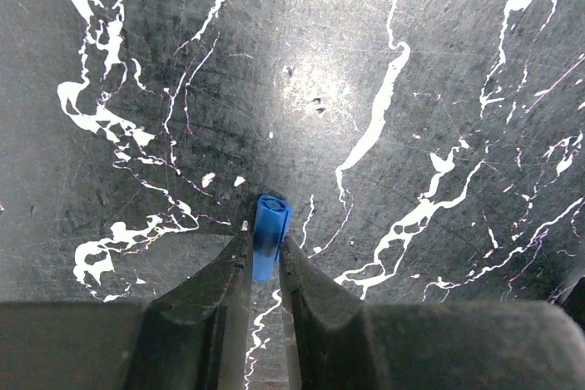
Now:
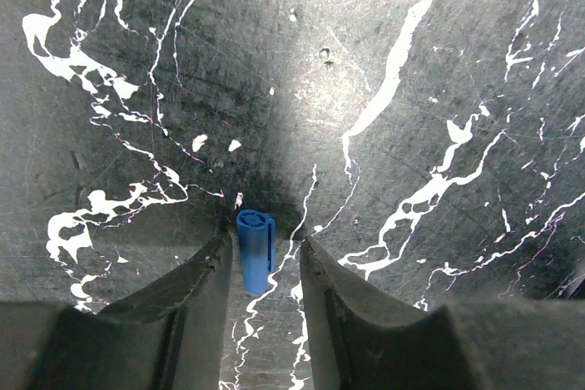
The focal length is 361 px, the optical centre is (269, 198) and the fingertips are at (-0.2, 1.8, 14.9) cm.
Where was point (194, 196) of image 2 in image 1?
[204, 225]
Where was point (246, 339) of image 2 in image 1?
[254, 350]
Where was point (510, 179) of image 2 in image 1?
[493, 201]
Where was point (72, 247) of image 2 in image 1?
[96, 271]
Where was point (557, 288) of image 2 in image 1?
[549, 297]
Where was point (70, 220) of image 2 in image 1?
[94, 248]
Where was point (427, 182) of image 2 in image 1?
[415, 206]
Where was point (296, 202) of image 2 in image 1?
[296, 227]
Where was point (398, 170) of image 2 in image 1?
[388, 197]
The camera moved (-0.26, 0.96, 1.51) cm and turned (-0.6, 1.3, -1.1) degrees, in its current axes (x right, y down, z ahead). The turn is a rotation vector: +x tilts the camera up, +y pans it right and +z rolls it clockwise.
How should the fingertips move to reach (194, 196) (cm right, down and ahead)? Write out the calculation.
In image 1: (204, 225)
Lens distortion: small
With the camera's turn undone = (204, 225) rotated by (0.6, -1.3, 1.1) degrees = (195, 220)
Parallax in y = 220 - 196 = 24 px
Pixels from centre = 220 - 198 = 22 px
Depth = (focal length * move down - pixels from centre * move ahead) / parallax = (361 * 0.96 - 22 * 1.51) / 24 = (346.56 - 33.22) / 24 = 313.34 / 24 = 13.1 cm
Right of the camera = (x - centre x) * depth / focal length = (194 - 269) * 13.1 / 361 = -2.7 cm
Down from the camera = (y - centre y) * depth / focal length = (196 - 198) * 13.1 / 361 = -0.1 cm
From the fingertips = (right, down, depth) - fingertips = (-2.7, -0.1, 13.1) - (-0.2, 1.8, 14.9) = (-2.5, -1.9, -1.8) cm
Between the fingers? no
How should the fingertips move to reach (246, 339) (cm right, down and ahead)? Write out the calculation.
In image 1: (254, 350)
Lens distortion: small
With the camera's turn undone = (254, 350) rotated by (0.6, -1.3, 1.1) degrees = (243, 345)
Parallax in y = 345 - 339 = 6 px, too small to triangulate
Depth by eye: about 19.8 cm
Right of the camera = (x - centre x) * depth / focal length = (246 - 269) * 19.8 / 361 = -1.3 cm
Down from the camera = (y - centre y) * depth / focal length = (339 - 198) * 19.8 / 361 = 7.7 cm
From the fingertips = (right, down, depth) - fingertips = (-1.3, 7.7, 19.8) - (-0.2, 1.8, 14.9) = (-1.1, 5.9, 4.9) cm
Between the fingers? no
